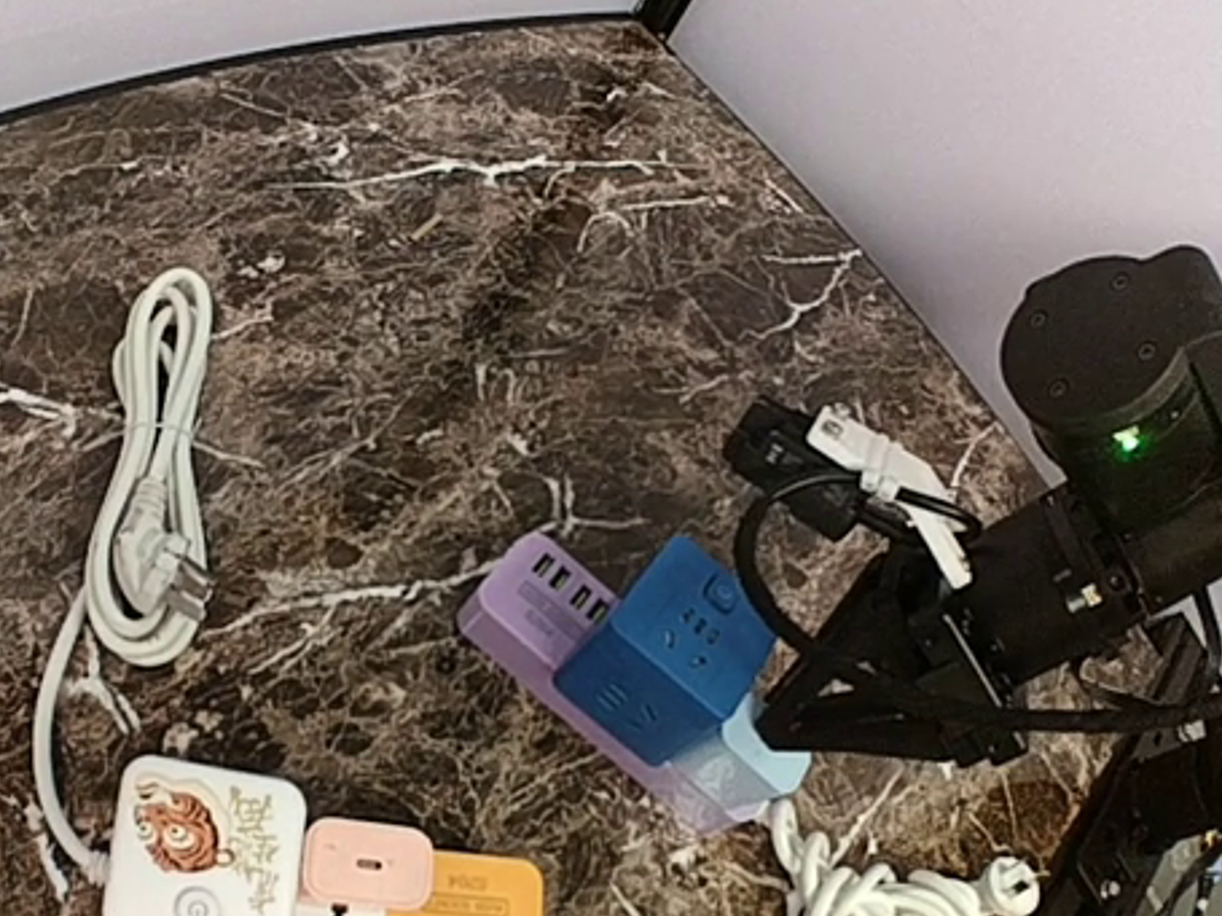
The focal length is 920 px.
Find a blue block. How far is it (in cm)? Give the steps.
Position in the image: (675, 656)
Edge pixels: (616, 607), (735, 708)
Apparent size = √((735 − 616)² + (708 − 607)²) = 156 px
Real size ≈ 5.8 cm
Distance from the camera = focal length × real size ÷ apparent size = 920 × 5.8 ÷ 156 = 34.2 cm
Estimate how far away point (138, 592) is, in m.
0.327
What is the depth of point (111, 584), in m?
0.333
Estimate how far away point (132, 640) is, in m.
0.337
